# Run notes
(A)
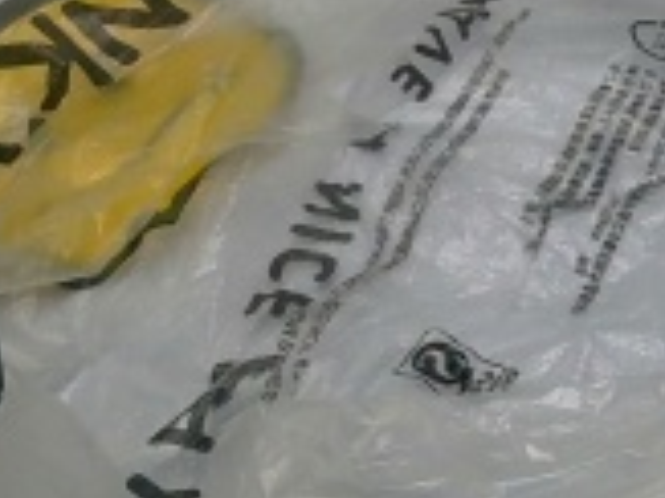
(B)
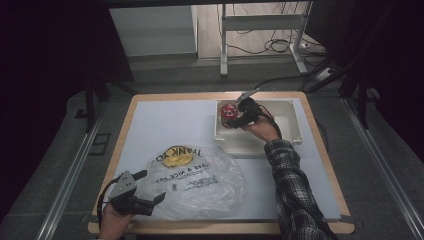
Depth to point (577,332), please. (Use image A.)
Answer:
The camera is 7.4 inches from point (577,332).
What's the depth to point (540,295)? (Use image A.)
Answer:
Maybe 7.6 inches.
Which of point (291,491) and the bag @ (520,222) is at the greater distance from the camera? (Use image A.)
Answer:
That's the bag @ (520,222).
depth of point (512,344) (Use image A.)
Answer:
Its depth is about 7.2 inches.
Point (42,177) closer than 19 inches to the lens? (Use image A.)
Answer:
yep
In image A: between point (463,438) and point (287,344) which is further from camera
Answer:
Point (287,344) is further away.
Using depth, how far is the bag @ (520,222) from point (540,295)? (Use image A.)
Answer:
About 0.9 inches apart.
